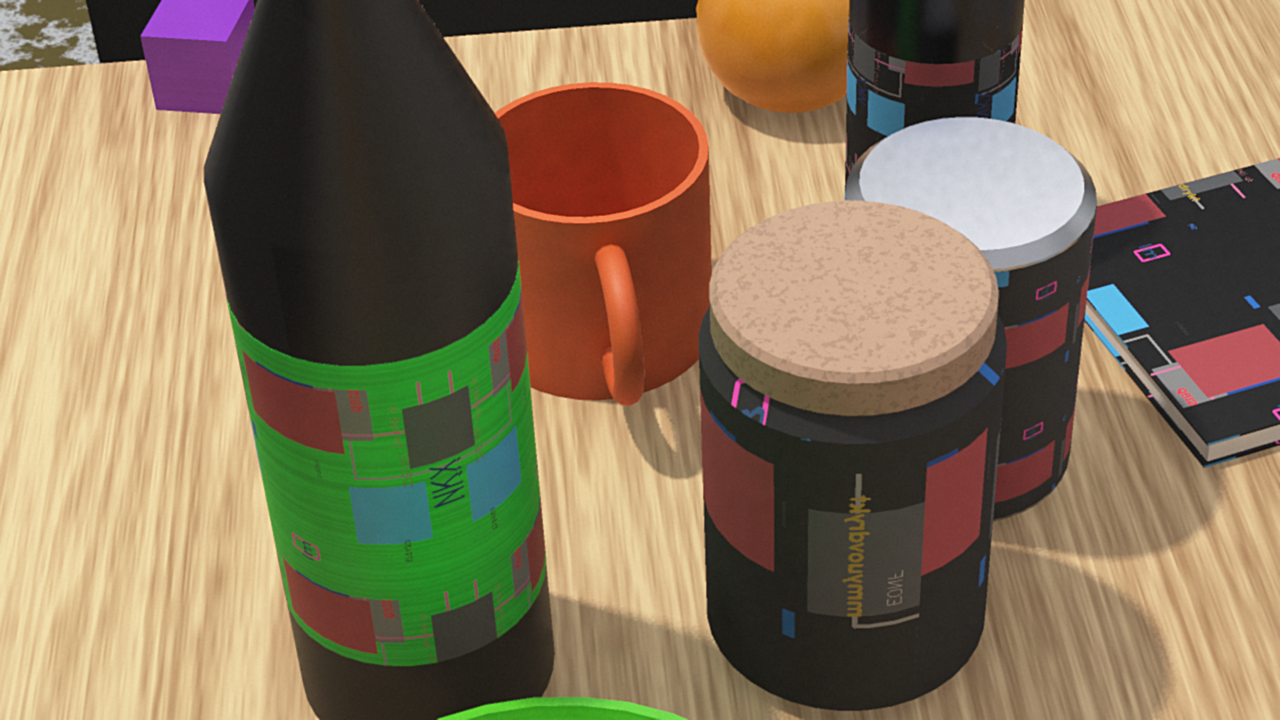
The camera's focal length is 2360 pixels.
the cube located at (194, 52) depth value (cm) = 91.8
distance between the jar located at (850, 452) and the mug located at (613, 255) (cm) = 15.8
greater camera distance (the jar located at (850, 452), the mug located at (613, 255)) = mug
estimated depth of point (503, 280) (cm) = 59.8
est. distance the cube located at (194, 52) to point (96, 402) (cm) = 17.4
